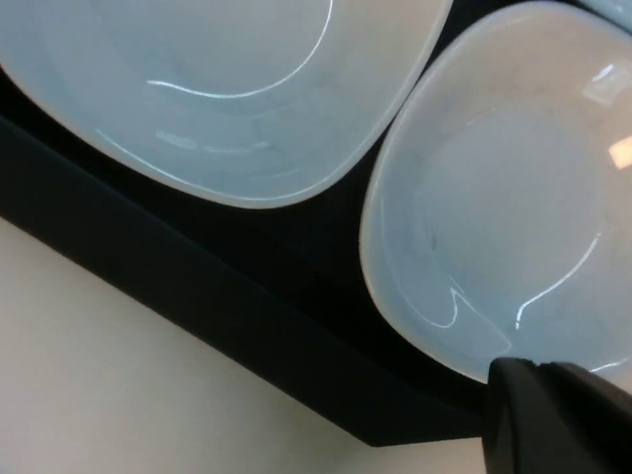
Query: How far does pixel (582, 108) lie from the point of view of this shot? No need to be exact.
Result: Around 214 mm.
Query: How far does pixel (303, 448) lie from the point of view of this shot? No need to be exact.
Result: Around 227 mm.
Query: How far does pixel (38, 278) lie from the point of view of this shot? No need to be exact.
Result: Around 197 mm.
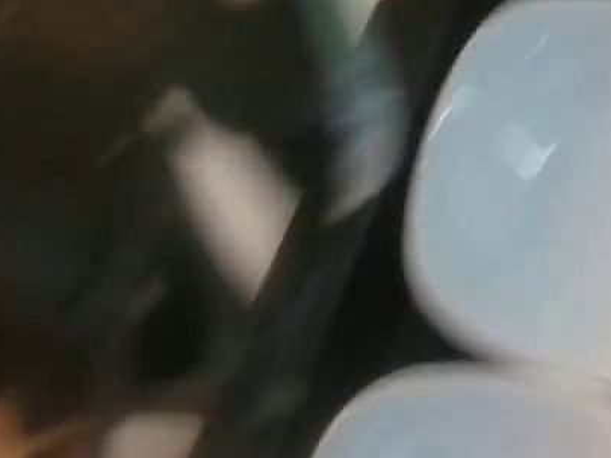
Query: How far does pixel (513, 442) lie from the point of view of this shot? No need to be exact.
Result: Around 407 mm.
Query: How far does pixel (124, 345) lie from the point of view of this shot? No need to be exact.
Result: Around 278 mm.
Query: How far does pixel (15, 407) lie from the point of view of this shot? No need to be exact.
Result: Around 267 mm.
